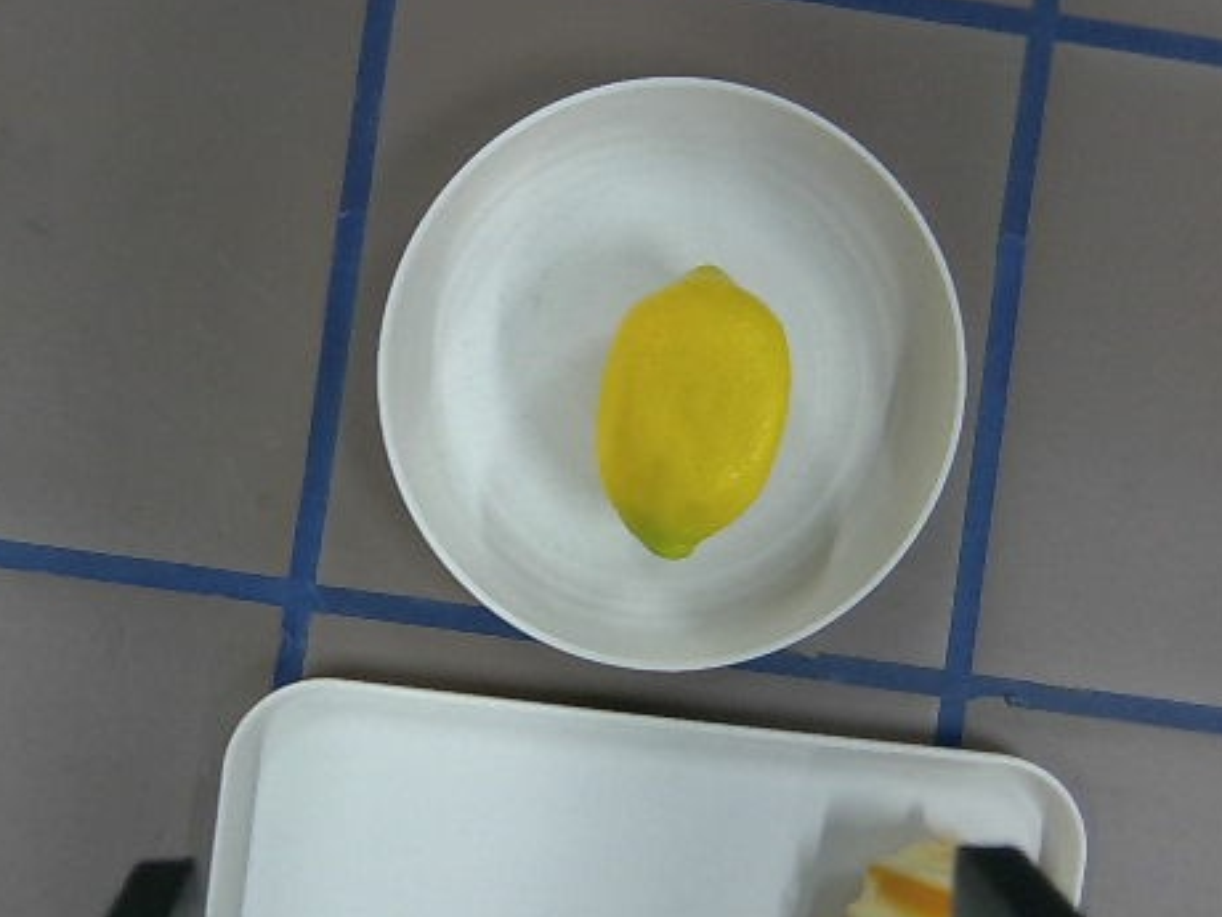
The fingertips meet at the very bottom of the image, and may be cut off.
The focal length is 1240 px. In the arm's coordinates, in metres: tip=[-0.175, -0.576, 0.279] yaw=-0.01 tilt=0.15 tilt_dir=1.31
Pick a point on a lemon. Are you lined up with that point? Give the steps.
Lemon: at (699, 357)
Going straight down, the gripper lands at: (486, 628)
Error right in the picture ≈ 0.065 m
Error up in the picture ≈ 0.090 m
Picture right, in the arm's axes = (cos(yaw), sin(yaw)) = (cos(-0.01), sin(-0.01)) = (1.000, -0.010)
Picture up, in the arm's axes = (-sin(yaw), cos(yaw)) = (0.010, 1.000)
Move = error right × picture right + error up × picture up = 0.065 × (1.000, -0.010) + 0.090 × (0.010, 1.000) = (0.066, 0.089) m
Target = tip + move = (-0.175, -0.576) + (0.066, 0.089) = (-0.109, -0.487) m
Length of the move = √(0.066² + 0.089²) = 0.111 m
Lined up (within 0.02 m)? 0.111 ≥ 0.02, so no
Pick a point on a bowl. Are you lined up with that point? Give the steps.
Bowl: at (641, 182)
Going straight down, the gripper lands at: (486, 628)
Error right in the picture ≈ 0.056 m
Error up in the picture ≈ 0.157 m
Picture right, in the arm's axes = (cos(yaw), sin(yaw)) = (cos(-0.01), sin(-0.01)) = (1.000, -0.010)
Picture up, in the arm's axes = (-sin(yaw), cos(yaw)) = (0.010, 1.000)
Move = error right × picture right + error up × picture up = 0.056 × (1.000, -0.010) + 0.157 × (0.010, 1.000) = (0.058, 0.156) m
Target = tip + move = (-0.175, -0.576) + (0.058, 0.156) = (-0.117, -0.420) m
Length of the move = √(0.058² + 0.156²) = 0.166 m
Lined up (within 0.02 m)? 0.166 ≥ 0.02, so no
